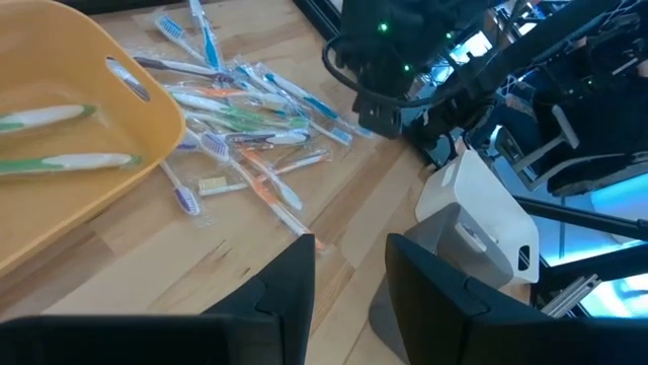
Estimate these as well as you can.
- From the fingertips, how far forward (along the gripper axis) is the orange tray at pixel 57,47?
- 18.1 cm.
- What's the approach distance from the fingertips to the toothbrush at pixel 34,118?
- 15.6 cm.
- Gripper-to-toothbrush at pixel 34,118 alignment offset, please.
- Left: 23.6 cm, then up: 1.9 cm.
- Could you tell me how far to the left or right the orange tray is from the fingers?
- Left: 22.4 cm.
- Is the orange tray higher or lower than the gripper's aim point in the wrist camera, and by what distance?
- Up: 7.1 cm.
